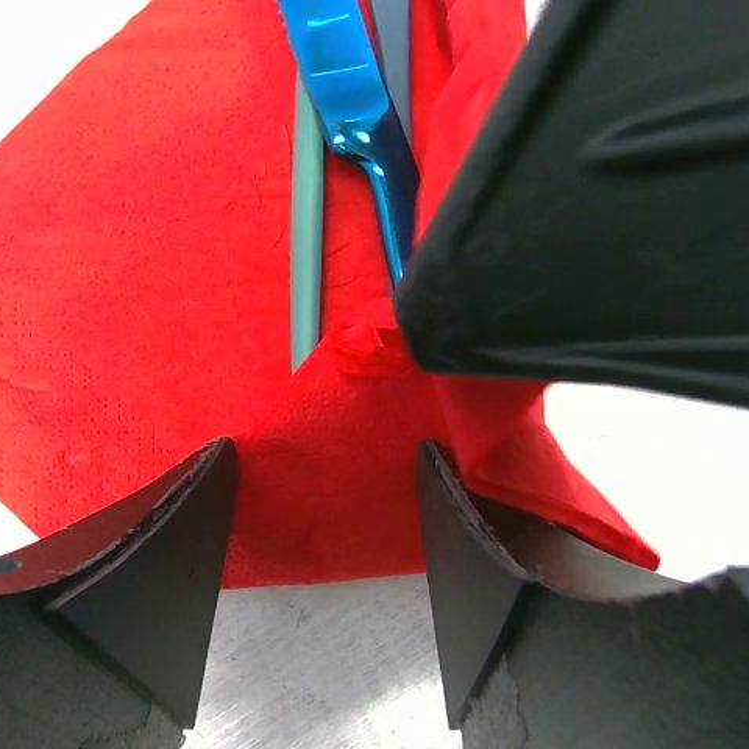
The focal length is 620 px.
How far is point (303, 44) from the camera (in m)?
0.149
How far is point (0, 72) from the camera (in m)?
0.159
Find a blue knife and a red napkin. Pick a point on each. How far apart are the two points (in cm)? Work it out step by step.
Blue knife: pixel (328, 35), depth ≈ 14.9 cm
Red napkin: pixel (78, 320), depth ≈ 15.5 cm
Difference across the image ≈ 9.4 cm
Depth difference = 15.5 − 14.9 = 0.6 cm
Straight-line distance = √(difference across the image² + depth difference²) = √(9.4² + 0.6²) = 9.4 cm
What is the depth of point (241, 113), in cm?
16.0
